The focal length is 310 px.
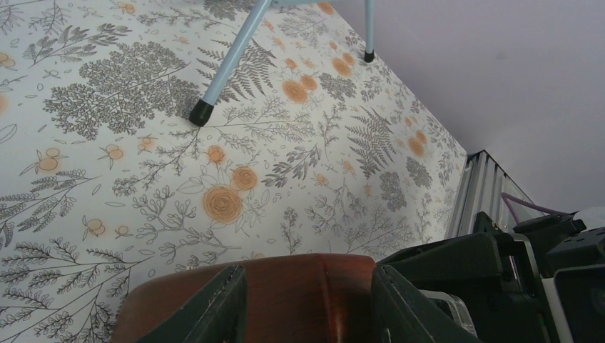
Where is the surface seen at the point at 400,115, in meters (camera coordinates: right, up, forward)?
(0.183, 0.104, 0.582)

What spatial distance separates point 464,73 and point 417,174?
0.284 m

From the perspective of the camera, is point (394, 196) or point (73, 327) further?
point (394, 196)

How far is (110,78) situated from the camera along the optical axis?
11.95 inches

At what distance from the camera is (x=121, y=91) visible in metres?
0.303

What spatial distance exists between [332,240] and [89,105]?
0.280 m

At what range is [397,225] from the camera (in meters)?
0.429

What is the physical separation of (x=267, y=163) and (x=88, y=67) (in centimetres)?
20.0

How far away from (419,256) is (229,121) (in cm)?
26.9

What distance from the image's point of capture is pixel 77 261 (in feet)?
0.727

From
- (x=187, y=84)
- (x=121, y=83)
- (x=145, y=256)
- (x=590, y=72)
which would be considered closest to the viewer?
(x=145, y=256)

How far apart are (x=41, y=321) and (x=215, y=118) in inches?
8.99

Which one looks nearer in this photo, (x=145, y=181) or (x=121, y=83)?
(x=145, y=181)

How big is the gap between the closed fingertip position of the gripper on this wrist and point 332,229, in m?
0.274

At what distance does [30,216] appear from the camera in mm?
220

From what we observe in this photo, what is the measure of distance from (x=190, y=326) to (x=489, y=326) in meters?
0.151

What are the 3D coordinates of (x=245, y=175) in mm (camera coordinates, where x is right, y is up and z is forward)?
(-63, -5, 334)

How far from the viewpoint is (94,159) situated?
0.855 ft

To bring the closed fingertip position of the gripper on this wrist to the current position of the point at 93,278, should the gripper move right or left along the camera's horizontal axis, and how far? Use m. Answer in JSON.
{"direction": "left", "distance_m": 0.155}

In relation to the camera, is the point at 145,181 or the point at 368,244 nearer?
the point at 145,181

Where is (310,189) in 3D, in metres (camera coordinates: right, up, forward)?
(0.008, -0.023, 0.375)

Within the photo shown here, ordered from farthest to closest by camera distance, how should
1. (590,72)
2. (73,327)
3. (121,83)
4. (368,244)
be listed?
(590,72) > (368,244) > (121,83) > (73,327)

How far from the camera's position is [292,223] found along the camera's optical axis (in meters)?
0.339

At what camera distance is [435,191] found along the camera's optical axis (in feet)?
1.714

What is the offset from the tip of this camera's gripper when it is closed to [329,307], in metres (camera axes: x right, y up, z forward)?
(0.006, -0.005, -0.006)

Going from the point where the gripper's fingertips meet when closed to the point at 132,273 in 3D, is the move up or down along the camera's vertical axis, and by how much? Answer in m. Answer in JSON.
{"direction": "down", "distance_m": 0.045}

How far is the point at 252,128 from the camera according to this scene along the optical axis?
372 mm
